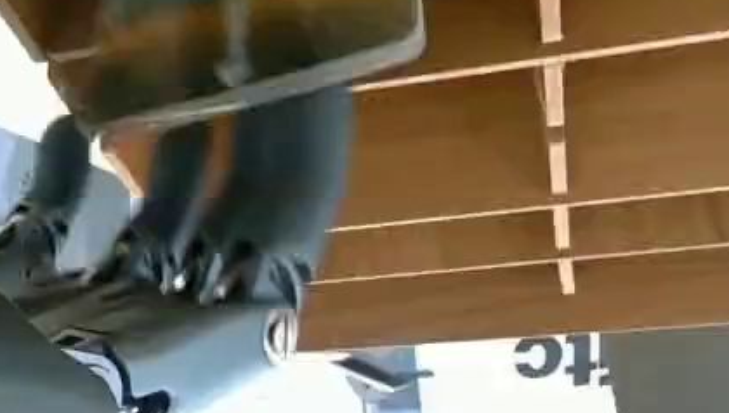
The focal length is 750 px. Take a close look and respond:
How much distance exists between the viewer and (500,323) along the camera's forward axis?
0.798 ft

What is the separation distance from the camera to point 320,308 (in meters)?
0.25

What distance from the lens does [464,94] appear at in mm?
202

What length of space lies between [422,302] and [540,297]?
3.5 cm

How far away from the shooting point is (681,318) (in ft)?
0.77

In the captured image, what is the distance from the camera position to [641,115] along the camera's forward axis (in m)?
0.20

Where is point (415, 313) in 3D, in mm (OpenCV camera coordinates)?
(15, 33, 248)

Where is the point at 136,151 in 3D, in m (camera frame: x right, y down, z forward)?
(-0.056, -0.013, 0.179)

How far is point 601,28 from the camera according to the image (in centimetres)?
15.1

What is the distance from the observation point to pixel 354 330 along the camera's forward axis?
0.25 m

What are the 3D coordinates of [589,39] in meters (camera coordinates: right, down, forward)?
(0.042, -0.032, 0.151)

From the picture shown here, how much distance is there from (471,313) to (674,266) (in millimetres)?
58

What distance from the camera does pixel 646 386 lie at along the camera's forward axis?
379mm

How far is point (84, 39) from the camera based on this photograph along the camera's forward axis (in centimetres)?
14.6
